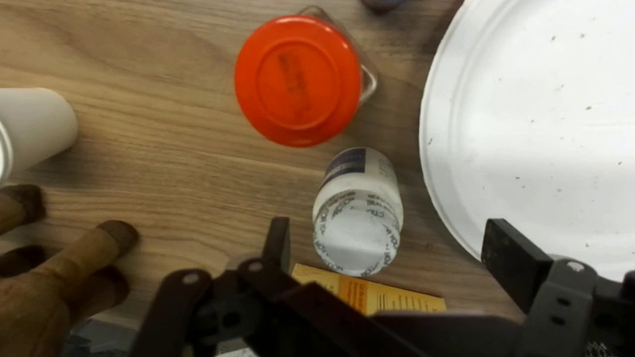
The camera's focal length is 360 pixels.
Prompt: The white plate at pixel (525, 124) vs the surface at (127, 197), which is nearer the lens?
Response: The white plate at pixel (525, 124)

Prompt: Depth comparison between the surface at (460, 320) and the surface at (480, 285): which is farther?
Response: The surface at (480, 285)

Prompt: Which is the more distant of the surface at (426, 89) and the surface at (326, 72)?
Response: The surface at (426, 89)

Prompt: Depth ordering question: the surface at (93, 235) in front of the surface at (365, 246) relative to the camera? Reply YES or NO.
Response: NO

